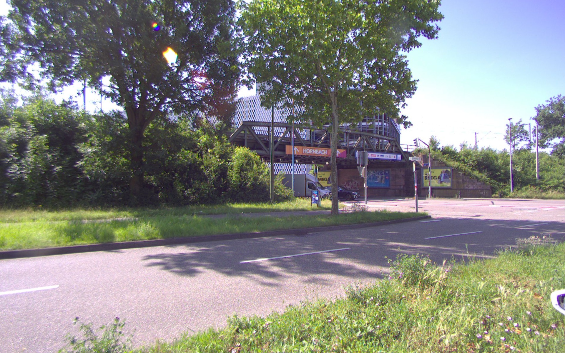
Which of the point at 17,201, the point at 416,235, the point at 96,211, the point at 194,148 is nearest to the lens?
the point at 416,235

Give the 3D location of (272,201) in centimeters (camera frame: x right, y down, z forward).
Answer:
(-89, 163, 2145)

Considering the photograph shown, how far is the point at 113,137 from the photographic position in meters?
16.0

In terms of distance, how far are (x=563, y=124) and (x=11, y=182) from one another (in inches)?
3118

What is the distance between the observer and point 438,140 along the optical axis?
45.0 m

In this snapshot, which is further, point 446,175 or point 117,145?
point 446,175

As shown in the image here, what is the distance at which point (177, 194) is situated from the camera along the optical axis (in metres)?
19.9

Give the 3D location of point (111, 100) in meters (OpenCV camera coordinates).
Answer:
(-11.23, -4.86, 18.77)

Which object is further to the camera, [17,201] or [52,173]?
[52,173]

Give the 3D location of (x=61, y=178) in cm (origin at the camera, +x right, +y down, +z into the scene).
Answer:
(-1367, 0, 1775)

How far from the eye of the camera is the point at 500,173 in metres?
40.5

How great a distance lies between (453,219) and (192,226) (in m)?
11.6

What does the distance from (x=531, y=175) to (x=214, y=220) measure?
48166 mm

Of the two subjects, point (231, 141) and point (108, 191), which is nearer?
point (108, 191)

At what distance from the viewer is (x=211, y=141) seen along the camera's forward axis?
25.1m

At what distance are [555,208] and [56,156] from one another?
32.8 meters

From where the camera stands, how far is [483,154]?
43.4m

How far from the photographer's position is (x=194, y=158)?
76.4 ft

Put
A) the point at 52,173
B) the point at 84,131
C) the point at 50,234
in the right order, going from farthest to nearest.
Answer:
the point at 84,131, the point at 52,173, the point at 50,234

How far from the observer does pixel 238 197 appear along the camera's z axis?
21.7m

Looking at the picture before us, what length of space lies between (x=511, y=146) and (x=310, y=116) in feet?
161

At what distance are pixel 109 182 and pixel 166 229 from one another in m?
13.0

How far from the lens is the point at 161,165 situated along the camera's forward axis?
21.5 m
